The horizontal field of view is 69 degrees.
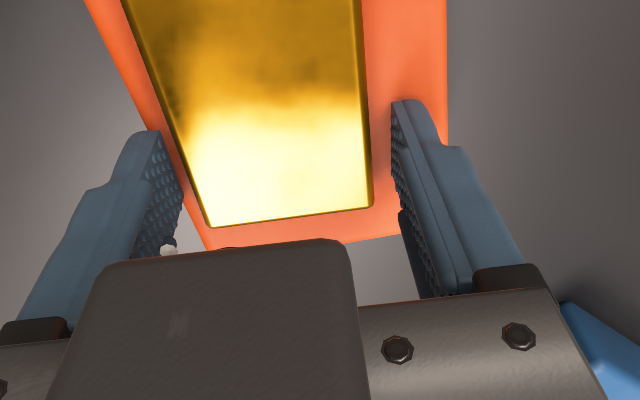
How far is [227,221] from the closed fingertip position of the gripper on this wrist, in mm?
31

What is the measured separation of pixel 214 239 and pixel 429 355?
5.04 inches

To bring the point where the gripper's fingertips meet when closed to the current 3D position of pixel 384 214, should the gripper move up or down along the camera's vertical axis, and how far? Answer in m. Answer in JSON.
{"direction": "down", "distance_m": 0.022}

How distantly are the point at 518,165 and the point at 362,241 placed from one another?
8.9 cm

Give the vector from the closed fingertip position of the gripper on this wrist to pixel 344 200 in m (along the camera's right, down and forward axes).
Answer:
(0.021, 0.017, 0.000)

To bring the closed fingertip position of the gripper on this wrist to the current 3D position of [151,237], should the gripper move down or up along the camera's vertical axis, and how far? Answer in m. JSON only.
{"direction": "down", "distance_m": 0.027}

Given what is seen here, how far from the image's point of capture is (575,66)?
19.8 cm

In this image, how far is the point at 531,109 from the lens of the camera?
0.210m

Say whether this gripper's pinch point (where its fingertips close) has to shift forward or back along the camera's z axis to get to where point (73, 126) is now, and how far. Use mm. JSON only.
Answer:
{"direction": "forward", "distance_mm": 45}

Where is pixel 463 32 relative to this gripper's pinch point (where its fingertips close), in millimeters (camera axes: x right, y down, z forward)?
(70, -50, 29)

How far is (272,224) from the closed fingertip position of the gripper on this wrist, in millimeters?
34

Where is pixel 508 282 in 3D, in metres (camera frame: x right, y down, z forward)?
(0.035, 0.015, 0.085)

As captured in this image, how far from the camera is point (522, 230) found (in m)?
0.259

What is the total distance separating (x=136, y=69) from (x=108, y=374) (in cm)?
11.2

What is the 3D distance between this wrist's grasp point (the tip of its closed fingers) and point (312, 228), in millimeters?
38

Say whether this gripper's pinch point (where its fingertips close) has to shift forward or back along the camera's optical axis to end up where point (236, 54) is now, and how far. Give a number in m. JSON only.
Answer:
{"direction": "back", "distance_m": 0.034}

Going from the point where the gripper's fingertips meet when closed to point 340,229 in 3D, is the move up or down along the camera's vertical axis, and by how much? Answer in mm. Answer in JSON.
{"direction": "down", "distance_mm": 28}

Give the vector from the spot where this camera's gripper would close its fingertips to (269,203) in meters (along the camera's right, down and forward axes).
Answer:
(-0.004, 0.018, -0.001)

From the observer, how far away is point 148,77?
138 mm

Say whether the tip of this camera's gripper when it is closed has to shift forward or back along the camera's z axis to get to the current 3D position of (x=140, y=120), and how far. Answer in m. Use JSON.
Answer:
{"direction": "forward", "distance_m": 0.045}
